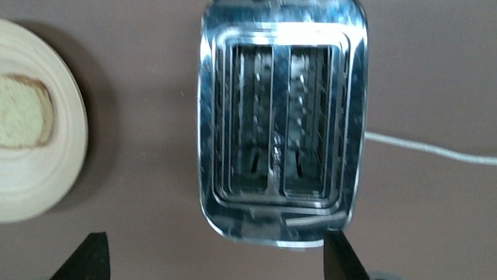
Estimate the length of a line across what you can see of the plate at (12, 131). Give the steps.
True size ≈ 29.4 cm
Edge pixels: (12, 23), (12, 221)
Size in the image = 221 - 23 = 198 px
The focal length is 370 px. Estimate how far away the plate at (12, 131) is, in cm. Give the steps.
Depth = focal length · true size / size in the image = 370 · 29.4 / 198 = 54.9 cm
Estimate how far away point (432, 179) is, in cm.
49.9
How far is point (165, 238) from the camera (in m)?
0.559
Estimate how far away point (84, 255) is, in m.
0.128
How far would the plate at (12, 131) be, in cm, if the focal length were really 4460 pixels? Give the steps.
Depth = focal length · true size / size in the image = 4460 · 29.4 / 198 = 662.2 cm
